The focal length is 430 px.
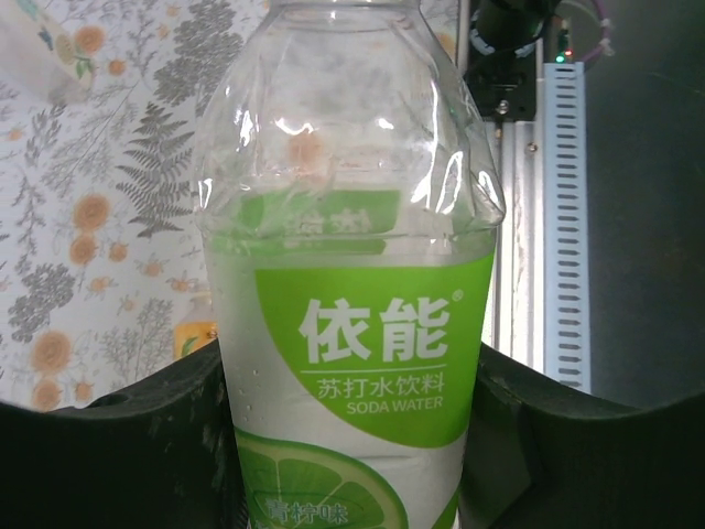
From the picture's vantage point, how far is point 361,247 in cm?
6.9

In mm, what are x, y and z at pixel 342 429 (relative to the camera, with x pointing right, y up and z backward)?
(-1, -30, -80)

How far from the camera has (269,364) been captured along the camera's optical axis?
0.252ft

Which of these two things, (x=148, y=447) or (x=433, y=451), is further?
(x=433, y=451)

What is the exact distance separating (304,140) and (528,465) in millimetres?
61

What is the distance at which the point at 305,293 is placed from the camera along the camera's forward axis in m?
0.07

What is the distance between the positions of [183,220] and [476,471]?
0.41 meters

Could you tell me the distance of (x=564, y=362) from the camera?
387 mm

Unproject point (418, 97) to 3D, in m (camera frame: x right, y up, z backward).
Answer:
(0.012, 0.030, -0.076)

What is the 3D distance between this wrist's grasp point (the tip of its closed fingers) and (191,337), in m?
0.25

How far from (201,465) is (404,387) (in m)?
0.04

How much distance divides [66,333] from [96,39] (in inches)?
13.50

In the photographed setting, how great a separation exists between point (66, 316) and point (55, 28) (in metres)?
0.29

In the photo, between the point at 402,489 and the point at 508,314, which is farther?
the point at 508,314

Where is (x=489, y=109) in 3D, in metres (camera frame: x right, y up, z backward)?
(0.144, 0.158, -0.436)

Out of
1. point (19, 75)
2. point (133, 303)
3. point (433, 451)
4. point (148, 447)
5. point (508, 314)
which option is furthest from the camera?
point (19, 75)

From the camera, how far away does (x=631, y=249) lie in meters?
0.40

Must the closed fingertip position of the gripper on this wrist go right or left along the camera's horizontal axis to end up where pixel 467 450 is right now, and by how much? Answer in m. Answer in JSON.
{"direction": "right", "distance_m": 0.025}

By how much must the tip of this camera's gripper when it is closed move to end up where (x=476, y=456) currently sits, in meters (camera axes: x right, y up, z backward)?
(0.025, -0.021, 0.060)

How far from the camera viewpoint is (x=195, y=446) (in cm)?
7.8

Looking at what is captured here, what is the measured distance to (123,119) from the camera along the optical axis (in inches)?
18.73

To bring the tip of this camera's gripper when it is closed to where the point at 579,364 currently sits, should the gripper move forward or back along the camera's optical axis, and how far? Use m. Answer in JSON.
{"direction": "forward", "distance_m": 0.236}

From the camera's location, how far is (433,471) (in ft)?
0.28

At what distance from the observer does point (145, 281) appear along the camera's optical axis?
0.43 metres

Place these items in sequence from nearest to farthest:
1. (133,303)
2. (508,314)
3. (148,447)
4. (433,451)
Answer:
(148,447), (433,451), (508,314), (133,303)

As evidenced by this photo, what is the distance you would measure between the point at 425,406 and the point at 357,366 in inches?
0.63
